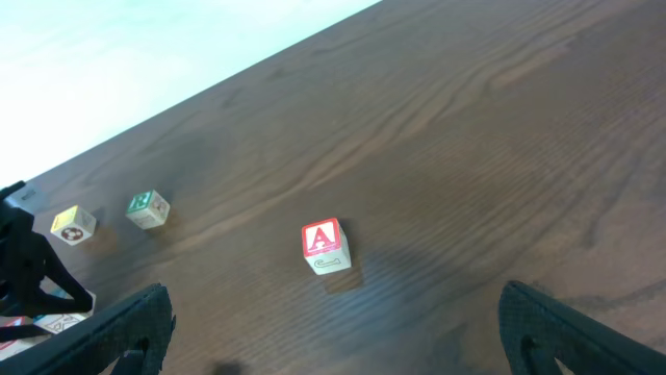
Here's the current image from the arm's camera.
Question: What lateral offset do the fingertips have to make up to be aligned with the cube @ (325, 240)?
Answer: left: 0.5 centimeters

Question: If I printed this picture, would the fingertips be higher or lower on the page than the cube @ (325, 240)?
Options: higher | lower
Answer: lower

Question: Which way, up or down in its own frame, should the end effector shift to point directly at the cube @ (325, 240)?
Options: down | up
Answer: down

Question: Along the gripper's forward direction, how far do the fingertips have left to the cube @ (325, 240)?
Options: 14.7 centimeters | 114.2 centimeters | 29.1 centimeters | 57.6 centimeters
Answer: 14.7 centimeters

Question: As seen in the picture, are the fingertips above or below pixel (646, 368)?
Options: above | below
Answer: above

